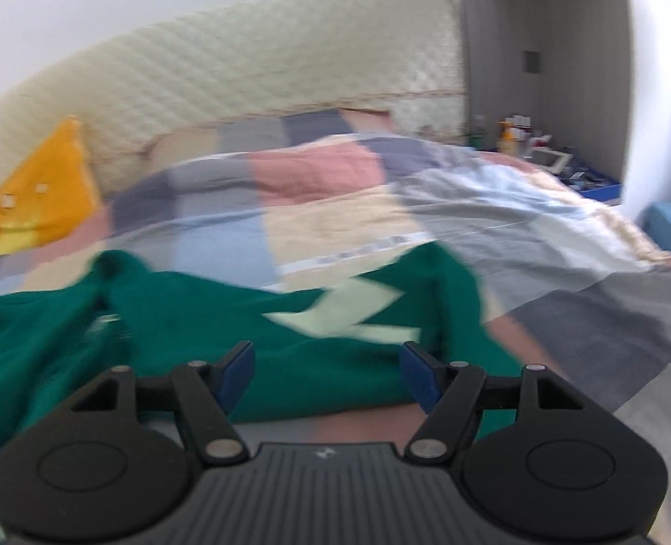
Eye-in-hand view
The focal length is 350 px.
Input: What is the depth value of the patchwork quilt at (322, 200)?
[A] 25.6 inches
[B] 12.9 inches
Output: A
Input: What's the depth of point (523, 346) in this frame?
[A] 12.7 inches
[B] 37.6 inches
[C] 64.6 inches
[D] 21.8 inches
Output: A
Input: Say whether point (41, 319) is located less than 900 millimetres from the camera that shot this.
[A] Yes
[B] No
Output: A
